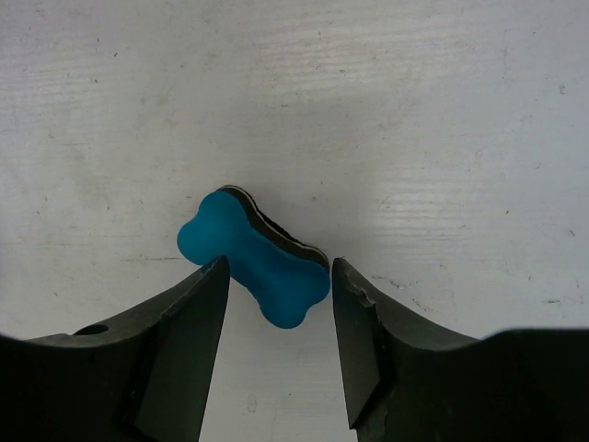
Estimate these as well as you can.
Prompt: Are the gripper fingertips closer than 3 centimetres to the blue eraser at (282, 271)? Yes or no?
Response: Yes

